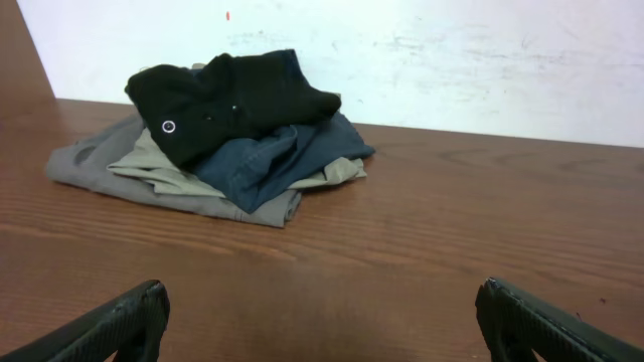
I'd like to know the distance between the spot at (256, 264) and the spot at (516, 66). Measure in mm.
514 mm
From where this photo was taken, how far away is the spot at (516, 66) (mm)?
530 mm
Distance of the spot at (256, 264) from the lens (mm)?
307 mm
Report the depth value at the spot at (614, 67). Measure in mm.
524 mm
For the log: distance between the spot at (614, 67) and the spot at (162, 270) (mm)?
709 mm
